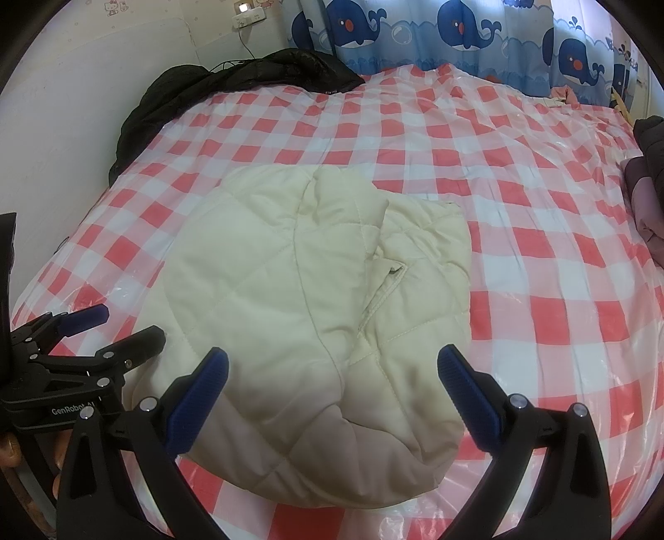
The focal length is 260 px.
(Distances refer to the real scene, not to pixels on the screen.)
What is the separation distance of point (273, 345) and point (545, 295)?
0.290m

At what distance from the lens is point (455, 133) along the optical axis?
1.474 feet

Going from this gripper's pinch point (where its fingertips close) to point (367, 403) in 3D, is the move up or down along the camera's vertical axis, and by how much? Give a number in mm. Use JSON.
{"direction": "down", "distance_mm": 39}

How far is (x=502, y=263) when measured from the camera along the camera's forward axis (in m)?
0.256

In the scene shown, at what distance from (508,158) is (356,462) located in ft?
1.724

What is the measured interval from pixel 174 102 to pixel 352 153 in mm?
567

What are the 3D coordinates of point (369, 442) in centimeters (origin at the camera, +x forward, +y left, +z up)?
(11.5, -2.0, -8.7)

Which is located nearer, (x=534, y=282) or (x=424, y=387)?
(x=424, y=387)

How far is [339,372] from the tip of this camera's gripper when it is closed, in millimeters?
17

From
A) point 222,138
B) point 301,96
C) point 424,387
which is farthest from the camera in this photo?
point 301,96

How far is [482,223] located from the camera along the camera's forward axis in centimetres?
30.0

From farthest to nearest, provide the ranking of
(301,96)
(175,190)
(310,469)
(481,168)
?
(301,96)
(175,190)
(481,168)
(310,469)

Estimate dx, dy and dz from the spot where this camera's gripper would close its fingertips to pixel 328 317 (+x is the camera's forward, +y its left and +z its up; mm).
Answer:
(21, 3, 13)

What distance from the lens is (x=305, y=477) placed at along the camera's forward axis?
0.098 m

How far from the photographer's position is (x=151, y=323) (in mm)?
154

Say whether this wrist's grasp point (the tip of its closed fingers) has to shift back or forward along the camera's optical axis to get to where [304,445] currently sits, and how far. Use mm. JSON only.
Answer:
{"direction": "back", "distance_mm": 24}

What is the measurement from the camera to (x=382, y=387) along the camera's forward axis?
0.479ft

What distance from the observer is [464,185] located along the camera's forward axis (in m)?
0.356

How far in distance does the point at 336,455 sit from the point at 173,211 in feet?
1.685

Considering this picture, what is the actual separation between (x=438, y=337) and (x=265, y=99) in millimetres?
752

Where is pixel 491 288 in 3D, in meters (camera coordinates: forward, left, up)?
(0.241, -0.176, -0.012)

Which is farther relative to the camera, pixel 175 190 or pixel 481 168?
pixel 175 190

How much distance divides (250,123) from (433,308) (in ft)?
2.096

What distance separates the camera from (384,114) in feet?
1.749

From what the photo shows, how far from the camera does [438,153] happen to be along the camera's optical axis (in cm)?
43.2

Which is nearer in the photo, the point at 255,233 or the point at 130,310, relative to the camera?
the point at 255,233

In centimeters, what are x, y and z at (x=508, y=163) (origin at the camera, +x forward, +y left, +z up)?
(35.8, -33.0, 21.2)
